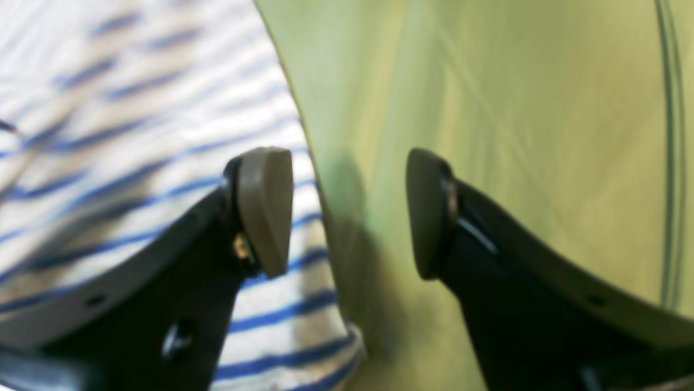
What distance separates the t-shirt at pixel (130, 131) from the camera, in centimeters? 17 centimeters
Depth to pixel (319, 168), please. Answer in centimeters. 15 centimeters
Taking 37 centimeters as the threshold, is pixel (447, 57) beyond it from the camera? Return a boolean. false
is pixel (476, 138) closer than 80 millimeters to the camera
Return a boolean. false
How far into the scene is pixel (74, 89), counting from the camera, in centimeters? 17 centimeters
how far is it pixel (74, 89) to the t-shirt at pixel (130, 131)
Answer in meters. 0.05 meters
